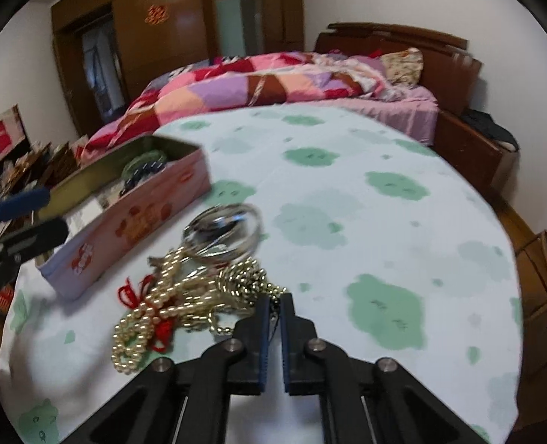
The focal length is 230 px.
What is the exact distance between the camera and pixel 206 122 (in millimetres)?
386

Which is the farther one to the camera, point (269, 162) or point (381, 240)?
point (269, 162)

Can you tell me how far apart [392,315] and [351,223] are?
0.088 meters

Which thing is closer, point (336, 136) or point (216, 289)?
point (216, 289)

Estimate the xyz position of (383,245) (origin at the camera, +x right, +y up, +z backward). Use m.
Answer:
(0.089, -0.018, -0.170)

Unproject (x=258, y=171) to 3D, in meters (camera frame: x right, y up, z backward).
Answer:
(-0.017, 0.057, -0.259)

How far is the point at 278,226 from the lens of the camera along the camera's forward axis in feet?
0.641

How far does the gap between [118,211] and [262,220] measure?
126 mm

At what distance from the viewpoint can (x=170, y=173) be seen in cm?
19.4

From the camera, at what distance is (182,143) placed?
0.795 feet

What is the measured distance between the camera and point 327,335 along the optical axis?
0.124 metres

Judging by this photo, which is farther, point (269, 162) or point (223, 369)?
point (269, 162)

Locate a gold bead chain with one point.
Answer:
[243, 281]

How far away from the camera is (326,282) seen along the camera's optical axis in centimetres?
15.2

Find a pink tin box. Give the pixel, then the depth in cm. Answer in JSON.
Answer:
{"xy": [136, 226], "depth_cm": 18.1}

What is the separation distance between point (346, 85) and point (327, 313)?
1.260 meters

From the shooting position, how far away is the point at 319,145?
0.295 metres

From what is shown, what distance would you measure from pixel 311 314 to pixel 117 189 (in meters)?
0.281

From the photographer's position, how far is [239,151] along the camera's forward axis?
29.8cm
